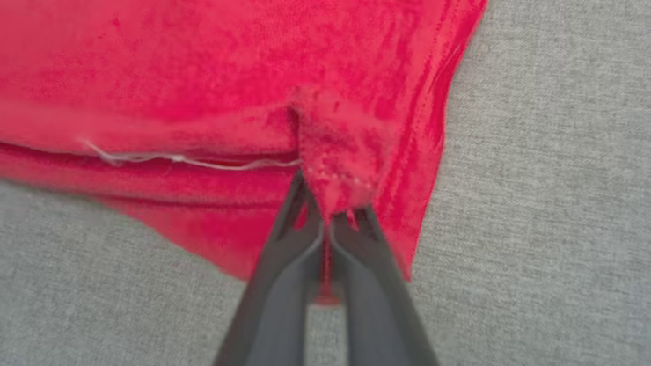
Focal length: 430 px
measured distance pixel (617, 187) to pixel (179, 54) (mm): 177
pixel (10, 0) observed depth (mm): 214
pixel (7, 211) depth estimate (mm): 189
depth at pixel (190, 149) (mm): 159
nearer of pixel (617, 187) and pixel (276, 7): pixel (617, 187)
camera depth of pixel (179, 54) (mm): 184
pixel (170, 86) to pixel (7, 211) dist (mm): 94
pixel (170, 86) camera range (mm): 181
